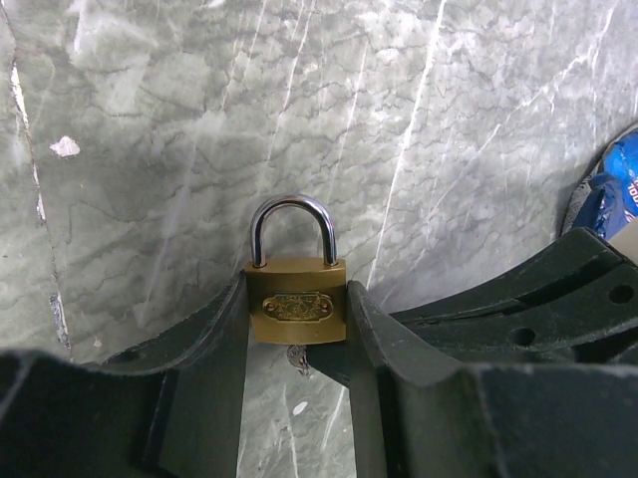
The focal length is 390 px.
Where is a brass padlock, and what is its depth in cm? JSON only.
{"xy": [295, 293], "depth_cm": 14.2}
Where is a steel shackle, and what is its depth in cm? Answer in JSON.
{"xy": [302, 201], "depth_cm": 13.5}
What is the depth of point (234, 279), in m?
0.139
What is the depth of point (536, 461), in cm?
2.9
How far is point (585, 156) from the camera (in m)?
0.362
